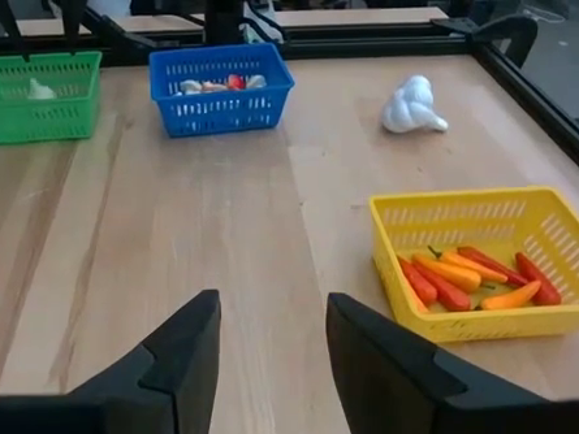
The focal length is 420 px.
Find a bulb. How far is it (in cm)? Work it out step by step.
Pixel: (411, 107)
Opposite edges: (413, 75), (415, 129)
Size in pixels = √((415 - 413)² + (129 - 75)²) = 54 px
Actual size ≈ 6.0 cm
Distance = focal length × actual size / size in pixels = 420 × 6.0 / 54 = 46.7 cm
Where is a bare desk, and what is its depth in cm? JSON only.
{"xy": [145, 260], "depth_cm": 36.0}
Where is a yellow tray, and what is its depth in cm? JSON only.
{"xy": [496, 260], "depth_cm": 34.8}
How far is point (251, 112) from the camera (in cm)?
46.5
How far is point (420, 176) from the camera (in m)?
0.430
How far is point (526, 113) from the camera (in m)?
0.507
